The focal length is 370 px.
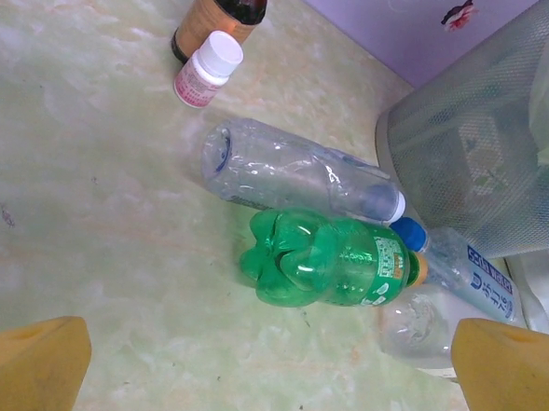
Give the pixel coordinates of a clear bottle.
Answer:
(294, 171)

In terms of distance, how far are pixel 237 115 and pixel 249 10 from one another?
0.080m

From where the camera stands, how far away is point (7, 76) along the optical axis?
188mm

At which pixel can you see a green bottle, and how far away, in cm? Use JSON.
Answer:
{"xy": [326, 260], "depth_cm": 20.8}

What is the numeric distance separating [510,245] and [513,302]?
0.055 m

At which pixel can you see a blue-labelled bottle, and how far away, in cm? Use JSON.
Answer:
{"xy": [465, 270], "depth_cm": 32.2}

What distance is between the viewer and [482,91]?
1.083ft

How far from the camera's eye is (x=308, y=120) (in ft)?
1.146

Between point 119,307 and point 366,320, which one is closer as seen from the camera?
point 119,307

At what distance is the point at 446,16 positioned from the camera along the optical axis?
0.493 meters

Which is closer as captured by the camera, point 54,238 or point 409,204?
point 54,238

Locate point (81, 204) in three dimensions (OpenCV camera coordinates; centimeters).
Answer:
(-10.2, -0.1, 19.0)

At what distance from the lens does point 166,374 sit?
0.614ft

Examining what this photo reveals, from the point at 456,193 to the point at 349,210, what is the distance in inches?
5.95

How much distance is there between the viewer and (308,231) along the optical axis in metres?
0.211

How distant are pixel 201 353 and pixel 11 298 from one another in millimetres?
97

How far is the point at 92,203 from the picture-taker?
7.62 inches

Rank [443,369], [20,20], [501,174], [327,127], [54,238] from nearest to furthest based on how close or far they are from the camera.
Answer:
1. [54,238]
2. [20,20]
3. [443,369]
4. [501,174]
5. [327,127]

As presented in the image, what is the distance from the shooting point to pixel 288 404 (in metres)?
0.227

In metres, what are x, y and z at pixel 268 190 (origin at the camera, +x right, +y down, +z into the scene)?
(-0.003, -0.009, 0.219)
